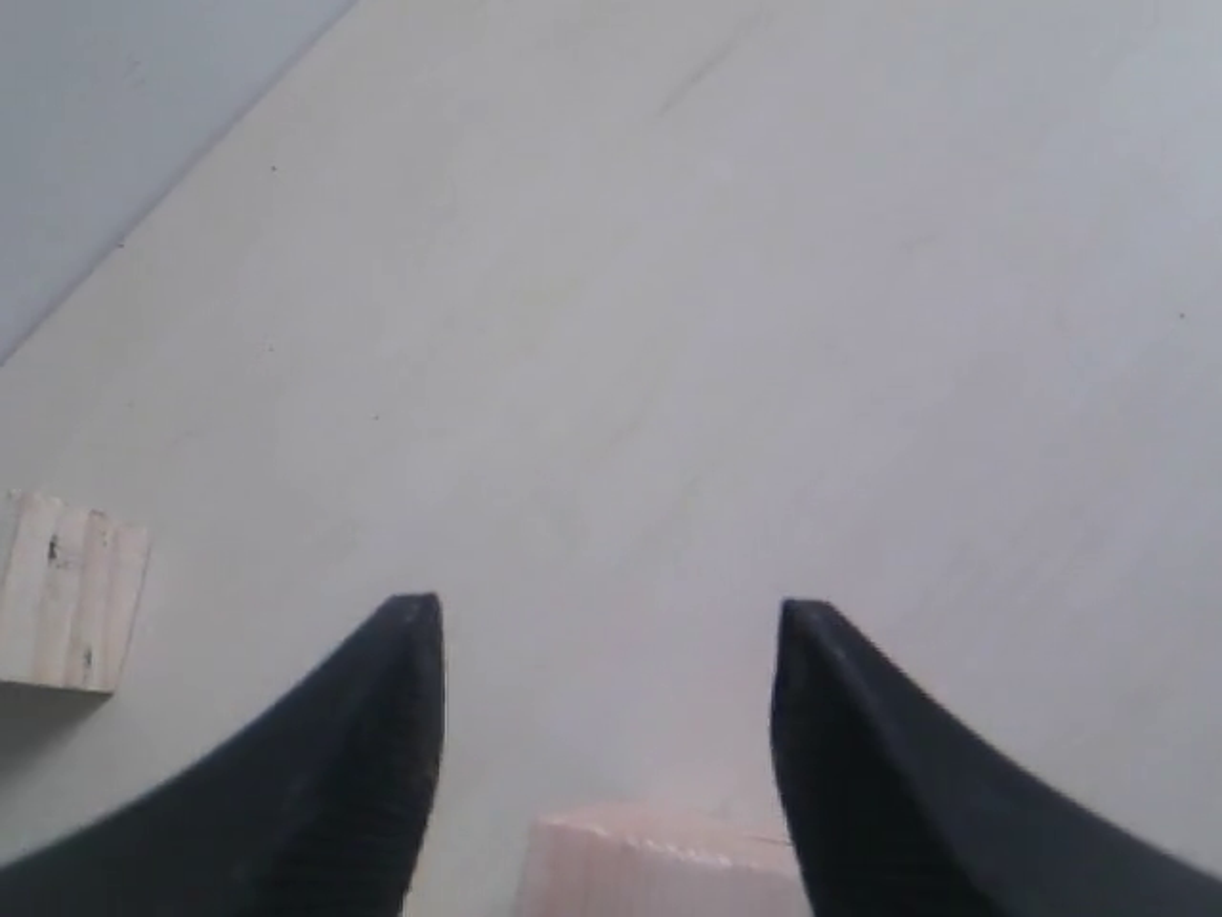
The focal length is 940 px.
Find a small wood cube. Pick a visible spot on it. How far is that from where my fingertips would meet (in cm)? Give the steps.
Where the fingertips would meet: at (620, 666), depth: about 12.0 cm
Small wood cube: at (73, 562), depth: about 26.7 cm
Forward = object depth - fingertip depth = 26.7 - 12.0 = 14.7 cm
Right of the fingertips: about -15.2 cm
Down from the fingertips: about 0.9 cm
Straight-line distance = sqrt(forward^2 + right^2 + down^2) = sqrt(14.7^2 + (-15.2)^2 + 0.9^2) = 21.2 cm
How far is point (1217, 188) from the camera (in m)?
0.255
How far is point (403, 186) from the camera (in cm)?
32.8
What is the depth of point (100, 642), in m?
0.275
